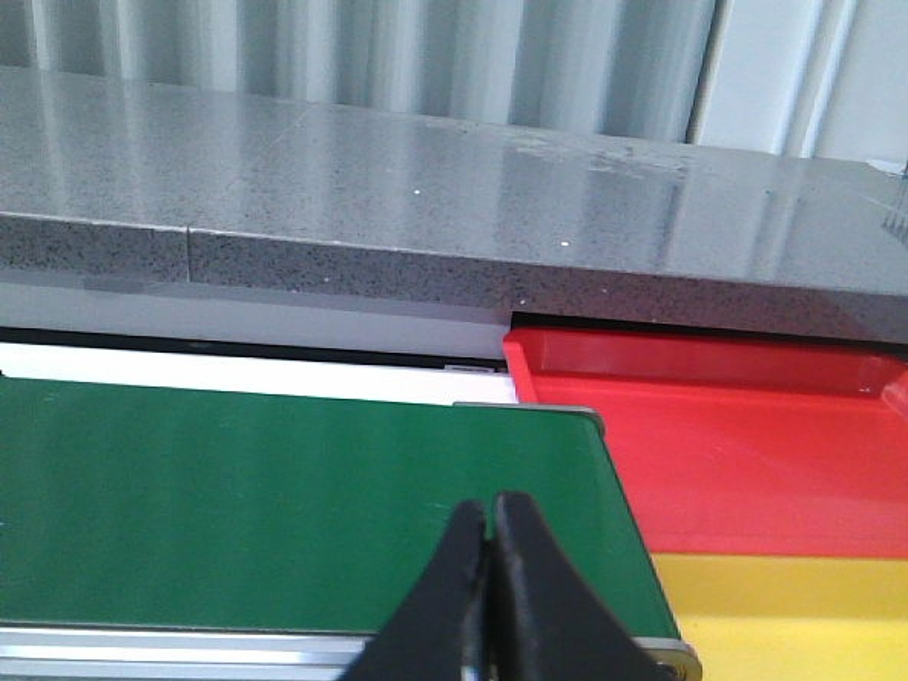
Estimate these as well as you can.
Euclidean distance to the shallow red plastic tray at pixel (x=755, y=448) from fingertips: 43.4 centimeters
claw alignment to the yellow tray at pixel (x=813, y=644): 14.8 centimeters right / 18.3 centimeters down
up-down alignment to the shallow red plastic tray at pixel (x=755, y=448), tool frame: 17.0 centimeters down
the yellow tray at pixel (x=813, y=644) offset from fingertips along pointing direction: 18.8 centimeters
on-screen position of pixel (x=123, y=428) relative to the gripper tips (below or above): above
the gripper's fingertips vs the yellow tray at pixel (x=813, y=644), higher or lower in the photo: higher
